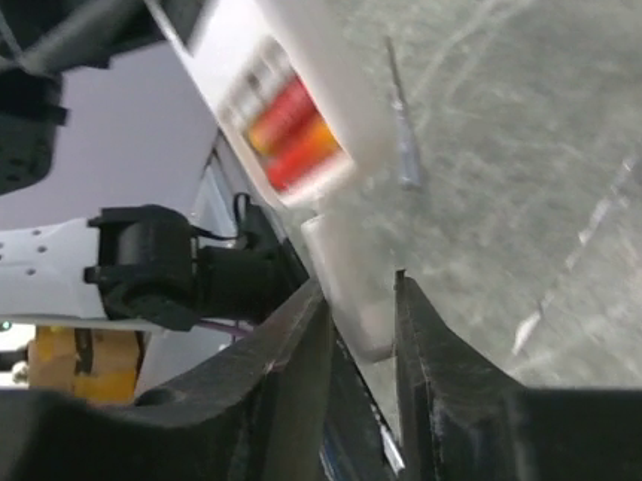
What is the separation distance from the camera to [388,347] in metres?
0.124

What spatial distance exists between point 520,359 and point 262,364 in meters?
0.218

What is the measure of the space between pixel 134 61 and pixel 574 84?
1.794ft

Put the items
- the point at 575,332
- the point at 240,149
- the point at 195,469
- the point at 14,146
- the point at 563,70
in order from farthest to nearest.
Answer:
the point at 14,146, the point at 563,70, the point at 575,332, the point at 240,149, the point at 195,469

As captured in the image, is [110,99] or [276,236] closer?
[276,236]

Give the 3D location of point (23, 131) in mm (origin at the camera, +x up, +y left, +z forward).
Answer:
(55, 148, 307)

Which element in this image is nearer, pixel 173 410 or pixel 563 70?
pixel 173 410

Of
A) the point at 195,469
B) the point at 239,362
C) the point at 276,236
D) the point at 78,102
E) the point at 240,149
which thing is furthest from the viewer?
the point at 78,102

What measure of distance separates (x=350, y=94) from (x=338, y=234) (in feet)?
0.096

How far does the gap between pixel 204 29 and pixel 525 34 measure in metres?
0.221

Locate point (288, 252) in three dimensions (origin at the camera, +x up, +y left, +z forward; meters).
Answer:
(-0.010, 0.028, 0.529)

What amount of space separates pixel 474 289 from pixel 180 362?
20.84 inches

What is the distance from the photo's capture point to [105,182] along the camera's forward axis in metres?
0.752

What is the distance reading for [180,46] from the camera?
0.157 meters

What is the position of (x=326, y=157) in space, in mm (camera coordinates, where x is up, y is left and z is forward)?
(19, -2, 131)

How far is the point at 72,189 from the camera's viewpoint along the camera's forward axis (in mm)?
741

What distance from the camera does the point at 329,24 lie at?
12.3cm

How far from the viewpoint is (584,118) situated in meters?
0.261

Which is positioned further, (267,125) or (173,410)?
(267,125)

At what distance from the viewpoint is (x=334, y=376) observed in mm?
427

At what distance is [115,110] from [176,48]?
1.947 feet

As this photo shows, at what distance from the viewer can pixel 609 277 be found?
239mm

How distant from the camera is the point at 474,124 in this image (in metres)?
0.331
